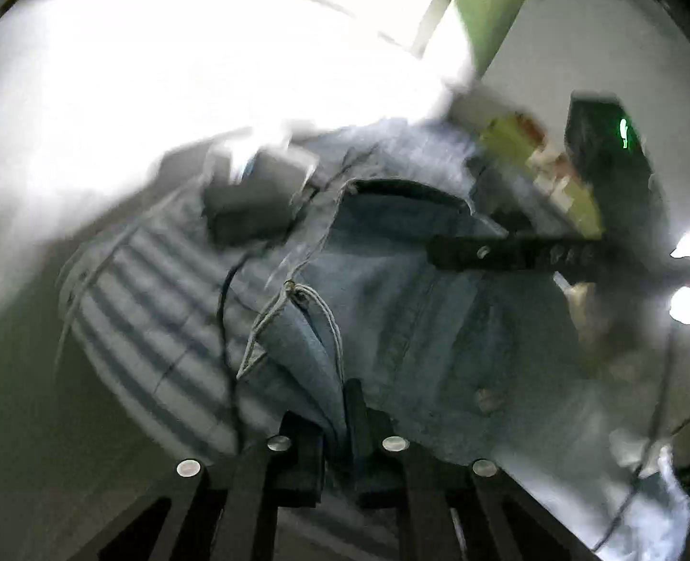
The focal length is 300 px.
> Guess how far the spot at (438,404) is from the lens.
Somewhere near 14.4 cm.
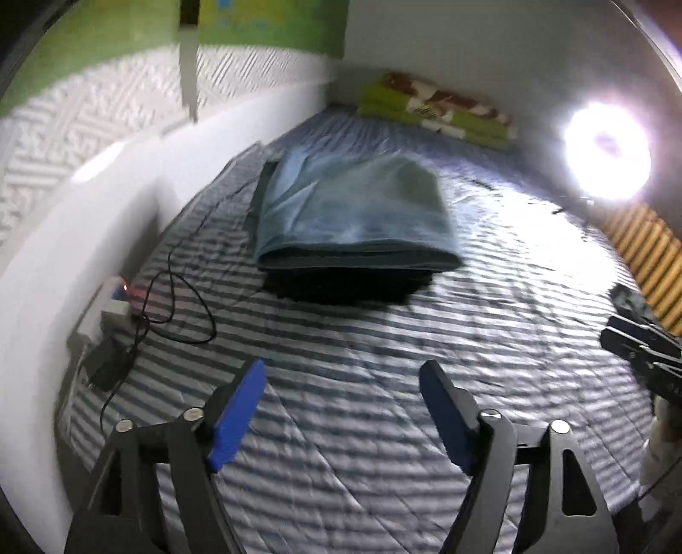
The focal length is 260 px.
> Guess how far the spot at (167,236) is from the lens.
Somewhere near 48.1 cm.
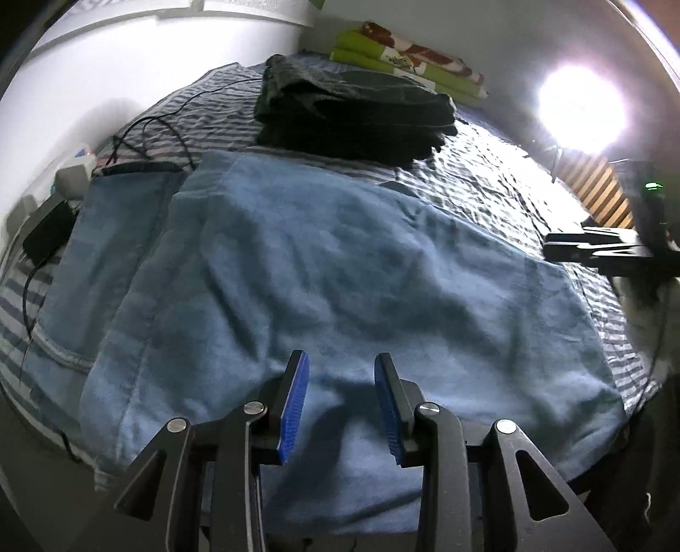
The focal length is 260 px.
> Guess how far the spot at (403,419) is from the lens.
Somewhere near 7.3 cm.
